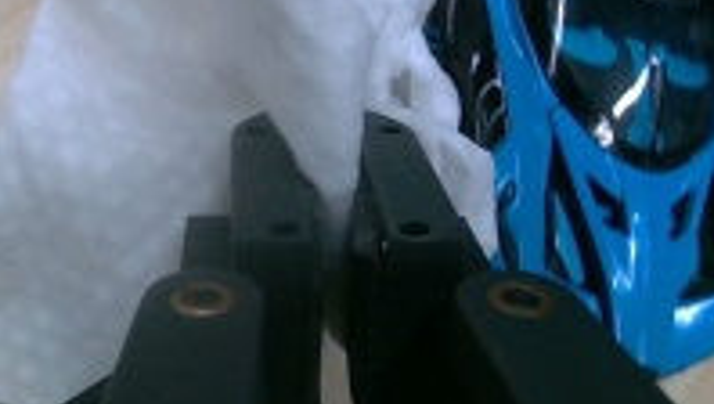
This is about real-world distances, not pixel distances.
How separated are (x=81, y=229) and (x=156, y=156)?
0.012 meters

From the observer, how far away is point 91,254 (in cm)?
8.9

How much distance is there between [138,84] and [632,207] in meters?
0.073

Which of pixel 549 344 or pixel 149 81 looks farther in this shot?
pixel 149 81

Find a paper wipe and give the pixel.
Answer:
[200, 88]

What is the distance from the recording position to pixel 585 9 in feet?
0.394

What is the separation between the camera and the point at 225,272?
70 millimetres

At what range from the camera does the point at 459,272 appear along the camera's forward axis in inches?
2.89

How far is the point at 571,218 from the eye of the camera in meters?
0.117

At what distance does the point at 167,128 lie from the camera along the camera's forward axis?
9.2 centimetres

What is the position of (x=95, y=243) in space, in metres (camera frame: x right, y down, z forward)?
(-0.031, 0.005, 0.089)

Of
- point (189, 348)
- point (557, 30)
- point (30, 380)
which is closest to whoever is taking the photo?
point (189, 348)

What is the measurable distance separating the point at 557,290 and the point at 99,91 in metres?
0.056

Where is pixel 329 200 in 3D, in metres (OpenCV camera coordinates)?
(-0.003, 0.000, 0.082)

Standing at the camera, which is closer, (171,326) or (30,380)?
(171,326)

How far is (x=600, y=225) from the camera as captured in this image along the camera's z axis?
118mm

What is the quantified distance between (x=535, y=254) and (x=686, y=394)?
52 mm

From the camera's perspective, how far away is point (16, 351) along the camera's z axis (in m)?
0.086
